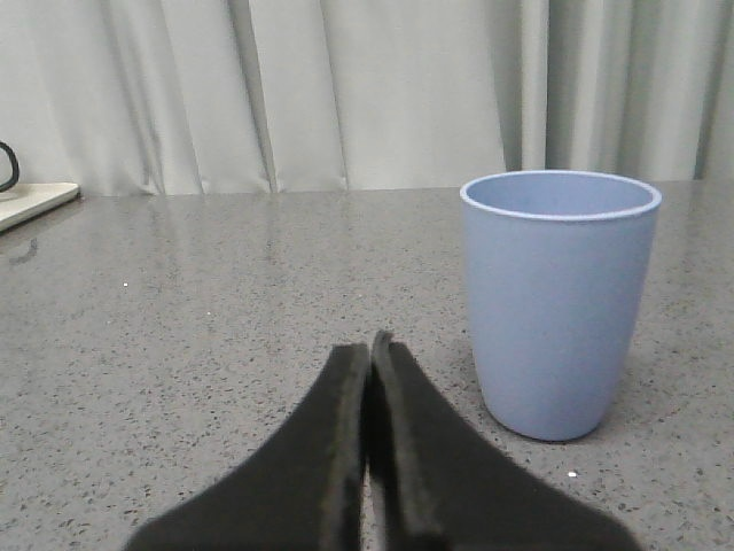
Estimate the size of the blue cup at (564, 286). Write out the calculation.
Real span ≈ 12.0 cm
Edges: (559, 171), (572, 438)
Span in the image = √((572 − 559)² + (438 − 171)²) = 267 px
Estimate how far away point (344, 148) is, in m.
0.691
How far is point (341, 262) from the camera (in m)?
0.464
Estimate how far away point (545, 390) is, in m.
0.233
